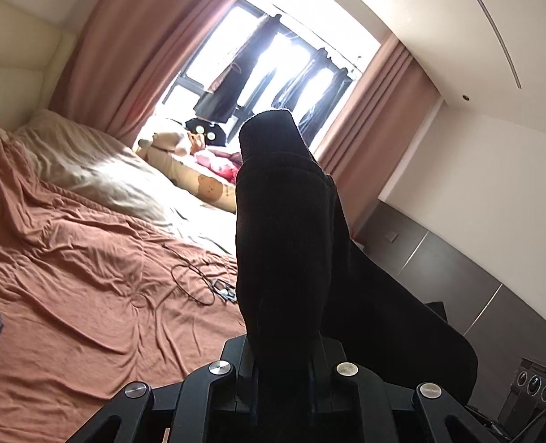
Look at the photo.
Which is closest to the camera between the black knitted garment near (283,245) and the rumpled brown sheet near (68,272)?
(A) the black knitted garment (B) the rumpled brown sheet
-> (A)
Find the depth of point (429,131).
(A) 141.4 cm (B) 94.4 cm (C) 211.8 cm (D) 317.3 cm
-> (C)
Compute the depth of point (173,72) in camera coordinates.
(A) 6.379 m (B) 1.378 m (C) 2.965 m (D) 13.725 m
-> (B)
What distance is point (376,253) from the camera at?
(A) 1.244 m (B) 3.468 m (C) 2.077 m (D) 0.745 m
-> (C)
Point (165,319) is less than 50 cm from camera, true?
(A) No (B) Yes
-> (A)
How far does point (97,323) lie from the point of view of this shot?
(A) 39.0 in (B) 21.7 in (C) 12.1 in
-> (B)
